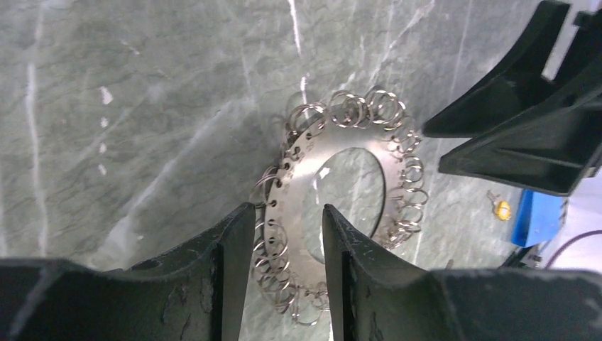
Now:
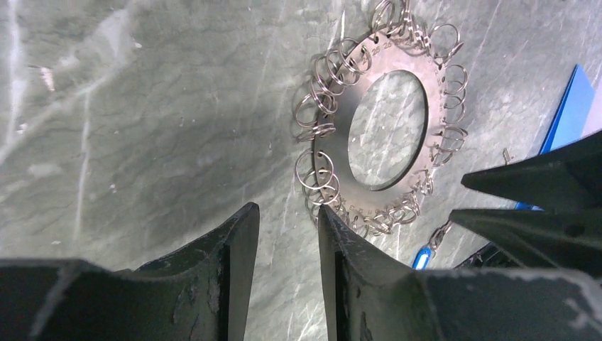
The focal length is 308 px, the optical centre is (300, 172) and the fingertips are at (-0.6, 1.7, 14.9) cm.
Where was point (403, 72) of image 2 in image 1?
[363, 150]
